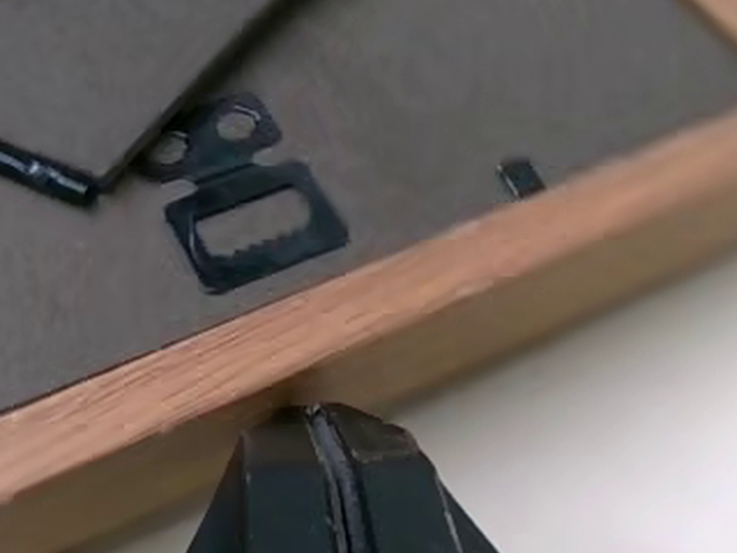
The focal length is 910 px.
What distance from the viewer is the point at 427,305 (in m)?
0.105

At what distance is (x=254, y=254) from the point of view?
106 millimetres

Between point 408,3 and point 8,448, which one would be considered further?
point 408,3

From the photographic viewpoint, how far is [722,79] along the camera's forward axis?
138 millimetres

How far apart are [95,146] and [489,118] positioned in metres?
0.052

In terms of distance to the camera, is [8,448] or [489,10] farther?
[489,10]

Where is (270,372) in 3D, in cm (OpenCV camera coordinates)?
(-1.1, 1.0, 9.7)

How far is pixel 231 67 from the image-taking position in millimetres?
127

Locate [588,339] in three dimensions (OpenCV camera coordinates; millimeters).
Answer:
(33, 10, 145)

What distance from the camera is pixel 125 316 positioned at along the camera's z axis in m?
0.098

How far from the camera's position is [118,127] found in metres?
0.113

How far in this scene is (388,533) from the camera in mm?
68

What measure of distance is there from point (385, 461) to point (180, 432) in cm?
2.6

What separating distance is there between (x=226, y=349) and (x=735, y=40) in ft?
0.296

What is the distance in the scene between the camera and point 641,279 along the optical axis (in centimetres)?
12.9

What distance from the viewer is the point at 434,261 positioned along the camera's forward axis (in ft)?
0.357

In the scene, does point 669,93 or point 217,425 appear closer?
point 217,425

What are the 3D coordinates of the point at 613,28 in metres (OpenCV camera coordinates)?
(0.035, -0.036, 0.142)

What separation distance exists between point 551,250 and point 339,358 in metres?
0.029
